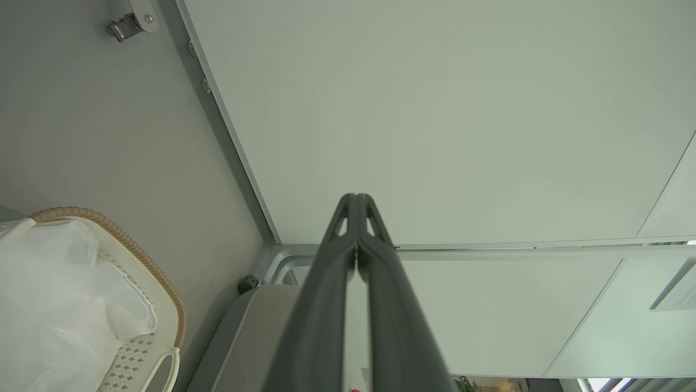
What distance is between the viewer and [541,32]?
1.606 feet

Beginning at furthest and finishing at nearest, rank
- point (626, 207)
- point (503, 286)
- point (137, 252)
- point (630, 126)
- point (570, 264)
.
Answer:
1. point (503, 286)
2. point (570, 264)
3. point (626, 207)
4. point (630, 126)
5. point (137, 252)

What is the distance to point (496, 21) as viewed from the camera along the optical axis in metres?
0.491

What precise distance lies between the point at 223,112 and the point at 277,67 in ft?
0.641

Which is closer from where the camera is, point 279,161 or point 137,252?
point 137,252

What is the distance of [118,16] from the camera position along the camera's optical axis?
0.468 metres

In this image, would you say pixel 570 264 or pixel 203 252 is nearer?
pixel 203 252

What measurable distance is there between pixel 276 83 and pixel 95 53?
0.326 m

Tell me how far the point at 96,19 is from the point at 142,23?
7.7cm

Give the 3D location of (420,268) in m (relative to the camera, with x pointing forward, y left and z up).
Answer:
(0.938, -0.253, -0.288)

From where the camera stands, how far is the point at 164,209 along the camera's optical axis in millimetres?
571

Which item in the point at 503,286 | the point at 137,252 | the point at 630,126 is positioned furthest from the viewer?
the point at 503,286

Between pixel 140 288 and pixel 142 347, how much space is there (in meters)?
0.097

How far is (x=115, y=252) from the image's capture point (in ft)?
1.146

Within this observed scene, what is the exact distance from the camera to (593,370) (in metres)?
1.239

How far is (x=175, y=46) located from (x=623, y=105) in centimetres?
101.1

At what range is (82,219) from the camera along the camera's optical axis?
0.973 ft

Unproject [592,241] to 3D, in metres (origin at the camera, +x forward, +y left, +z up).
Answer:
(0.781, -0.743, -0.165)

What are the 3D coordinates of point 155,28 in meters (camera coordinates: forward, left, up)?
(0.475, 0.359, 0.294)

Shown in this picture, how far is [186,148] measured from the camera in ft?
2.100

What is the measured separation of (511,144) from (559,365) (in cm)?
131.7

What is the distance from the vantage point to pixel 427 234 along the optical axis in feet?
2.801

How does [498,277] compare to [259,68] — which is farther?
[498,277]
